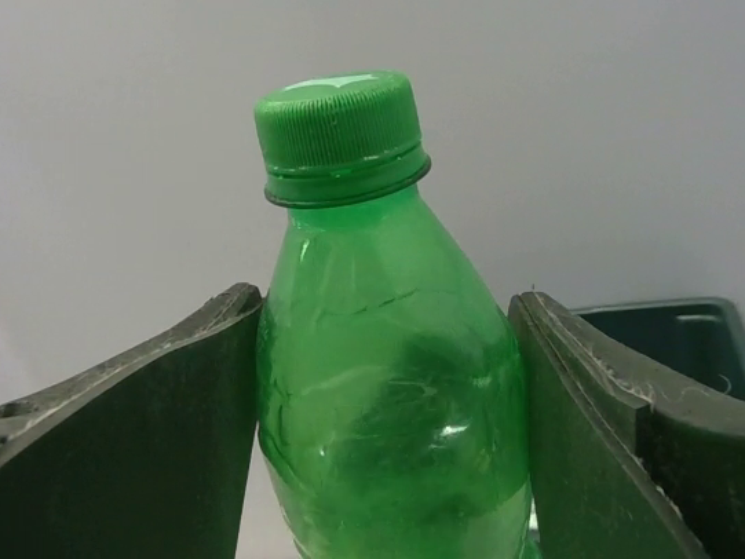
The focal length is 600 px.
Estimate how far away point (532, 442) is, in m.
0.123
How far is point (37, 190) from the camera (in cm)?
71.7
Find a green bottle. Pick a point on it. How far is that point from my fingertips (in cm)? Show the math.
Where the fingertips would meet: at (389, 301), depth ~ 14.9 cm
Green bottle: at (387, 366), depth ~ 10.4 cm
Forward = object depth - fingertip depth = 10.4 - 14.9 = -4.5 cm
Right of the fingertips ~ 0.1 cm
Down from the fingertips ~ 0.6 cm
Distance = sqrt(forward**2 + right**2 + down**2) = sqrt((-4.5)**2 + 0.1**2 + 0.6**2) = 4.5 cm
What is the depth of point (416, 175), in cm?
10.9
